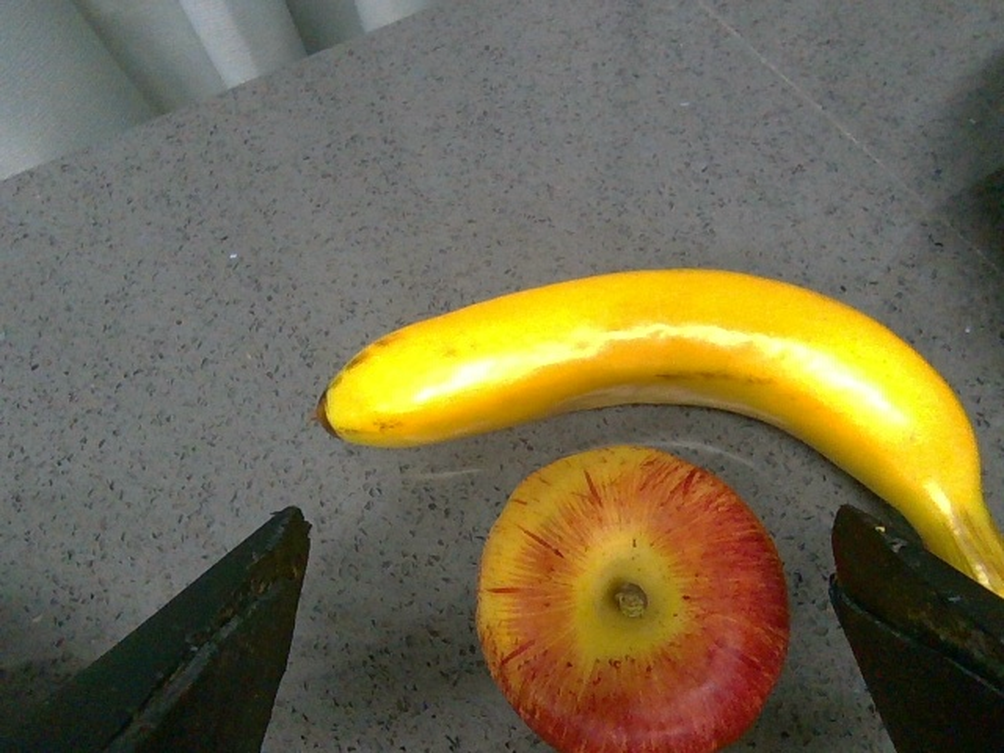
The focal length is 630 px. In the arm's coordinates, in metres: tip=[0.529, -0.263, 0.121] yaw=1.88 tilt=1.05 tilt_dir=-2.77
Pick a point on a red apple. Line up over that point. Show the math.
Red apple: at (634, 598)
Going straight down, the gripper lands at: (557, 561)
Gap right in the image ≈ 0.015 m
Gap up in the image ≈ -0.007 m
Image right, in the arm's axes = (cos(yaw), sin(yaw)) = (cos(1.88), sin(1.88)) = (-0.304, 0.953)
Image up, in the arm's axes = (-sin(yaw), cos(yaw)) = (-0.953, -0.304)
Move = gap right × image right + gap up × image up = 0.015 × (-0.304, 0.953) + (-0.007) × (-0.953, -0.304) = (0.002, 0.016) m
New position = tip + move = (0.529, -0.263) + (0.002, 0.016) = (0.531, -0.247) m
Distance to move = √(0.002² + 0.016²) = 0.016 m
Lined up before the move (within 0.02 m)? 0.016 < 0.02, so yes
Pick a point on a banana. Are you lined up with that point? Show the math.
Banana: at (659, 353)
Going straight down, the gripper lands at: (557, 561)
Gap right in the image ≈ 0.031 m
Gap up in the image ≈ 0.063 m
Image right, in the arm's axes = (cos(yaw), sin(yaw)) = (cos(1.88), sin(1.88)) = (-0.304, 0.953)
Image up, in the arm's axes = (-sin(yaw), cos(yaw)) = (-0.953, -0.304)
Move = gap right × image right + gap up × image up = 0.031 × (-0.304, 0.953) + 0.063 × (-0.953, -0.304) = (-0.069, 0.010) m
New position = tip + move = (0.529, -0.263) + (-0.069, 0.010) = (0.460, -0.253) m
Distance to move = √((-0.069)² + 0.010²) = 0.070 m
Lined up (within 0.02 m)? 0.070 ≥ 0.02, so no
